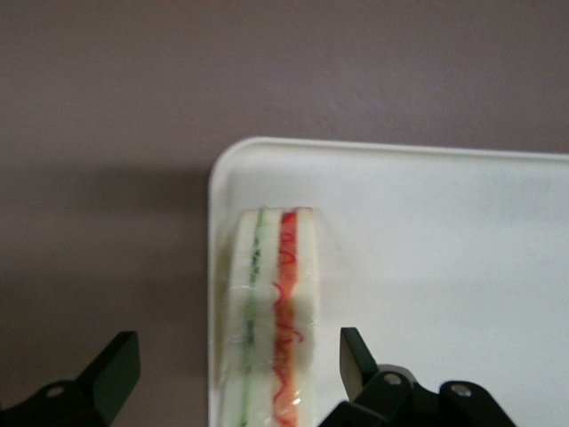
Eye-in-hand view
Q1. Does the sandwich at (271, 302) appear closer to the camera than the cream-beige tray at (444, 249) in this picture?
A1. yes

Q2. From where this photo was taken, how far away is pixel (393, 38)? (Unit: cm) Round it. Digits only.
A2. 22

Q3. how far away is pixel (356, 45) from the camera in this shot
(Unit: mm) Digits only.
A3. 219

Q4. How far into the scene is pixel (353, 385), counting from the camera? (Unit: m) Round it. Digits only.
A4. 0.12

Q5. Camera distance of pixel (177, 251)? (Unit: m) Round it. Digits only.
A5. 0.24

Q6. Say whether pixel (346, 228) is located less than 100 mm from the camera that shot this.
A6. no

